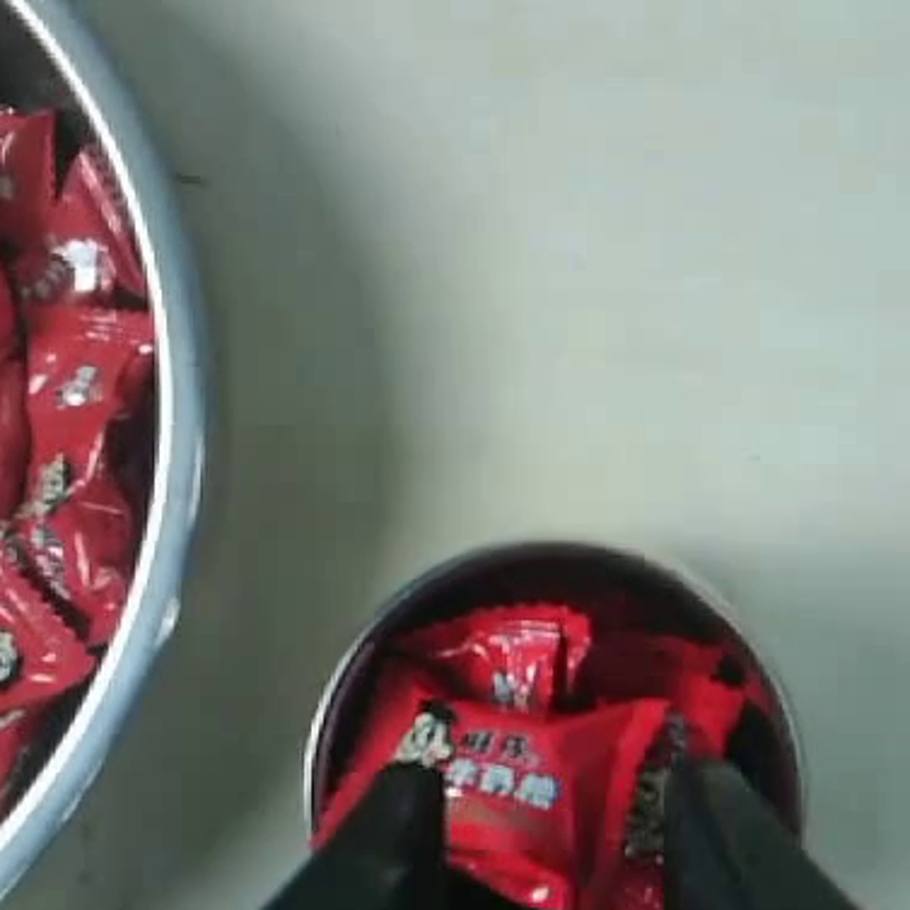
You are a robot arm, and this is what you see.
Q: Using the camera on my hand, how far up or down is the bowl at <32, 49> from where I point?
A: It's 0.077m up.
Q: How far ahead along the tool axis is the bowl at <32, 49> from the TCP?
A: About 0.129m, forward only.
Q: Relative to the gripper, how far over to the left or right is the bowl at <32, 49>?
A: From here, 0.092m to the left.
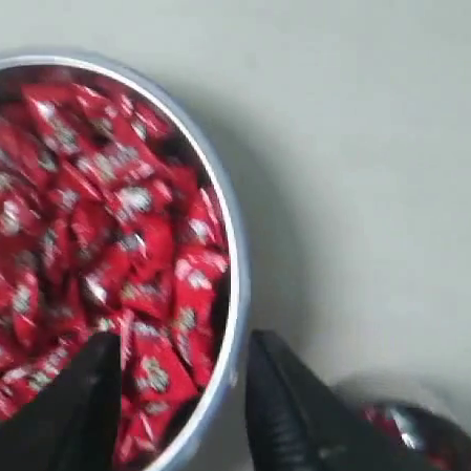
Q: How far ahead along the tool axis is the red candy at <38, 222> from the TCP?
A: About 0.161m, forward only.
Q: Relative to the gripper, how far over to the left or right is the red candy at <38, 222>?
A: From here, 0.077m to the left.
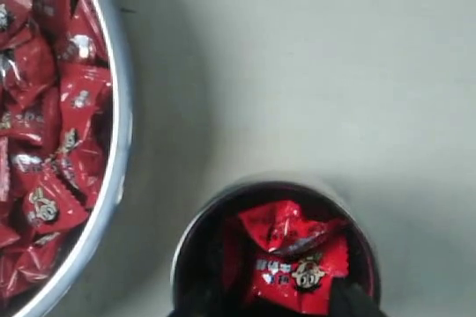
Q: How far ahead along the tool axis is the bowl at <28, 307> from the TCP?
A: About 0.050m, forward only.
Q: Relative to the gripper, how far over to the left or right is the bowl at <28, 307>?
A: From here, 0.101m to the left.
